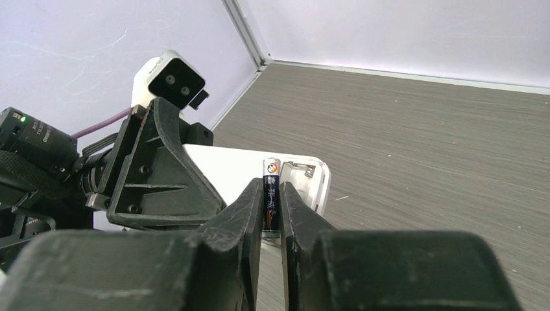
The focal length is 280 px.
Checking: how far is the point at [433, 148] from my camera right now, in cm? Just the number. 51.0
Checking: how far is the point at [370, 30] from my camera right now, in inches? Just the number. 25.1
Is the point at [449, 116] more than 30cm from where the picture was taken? Yes
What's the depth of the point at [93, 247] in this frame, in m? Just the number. 0.034
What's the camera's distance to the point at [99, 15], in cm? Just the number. 58.3
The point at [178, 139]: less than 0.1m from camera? No
